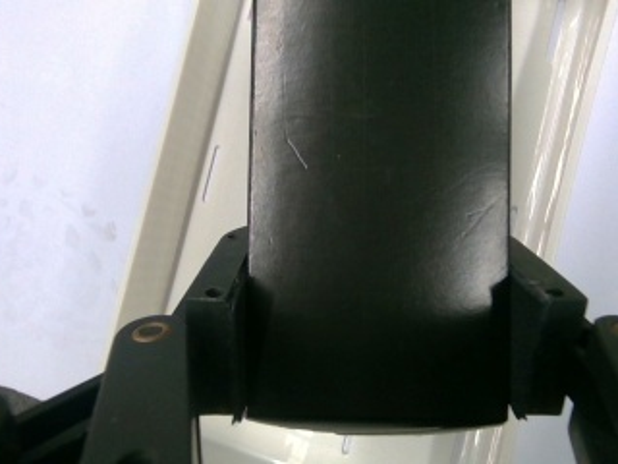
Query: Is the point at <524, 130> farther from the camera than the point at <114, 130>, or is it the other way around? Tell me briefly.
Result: I think the point at <114, 130>.
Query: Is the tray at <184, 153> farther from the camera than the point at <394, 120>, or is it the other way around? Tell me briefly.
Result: I think the tray at <184, 153>.
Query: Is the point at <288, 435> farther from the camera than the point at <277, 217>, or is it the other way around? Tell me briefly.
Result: I think the point at <288, 435>.
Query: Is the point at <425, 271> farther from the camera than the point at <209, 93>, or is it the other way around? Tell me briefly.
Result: I think the point at <209, 93>.
